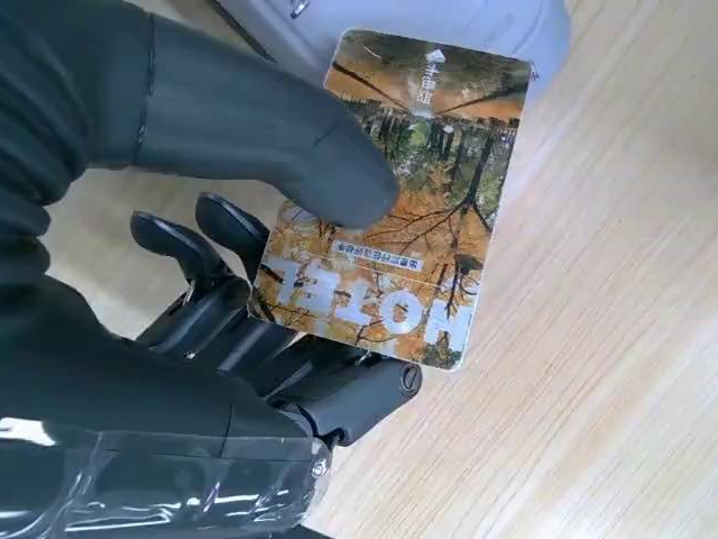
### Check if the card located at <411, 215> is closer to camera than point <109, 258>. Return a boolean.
true

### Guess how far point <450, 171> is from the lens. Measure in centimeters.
~11.9 cm

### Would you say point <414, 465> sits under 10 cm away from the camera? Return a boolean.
false

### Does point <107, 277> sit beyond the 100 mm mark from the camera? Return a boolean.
true

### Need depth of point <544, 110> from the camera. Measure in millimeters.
~194 mm

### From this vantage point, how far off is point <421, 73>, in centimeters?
~12.5 cm

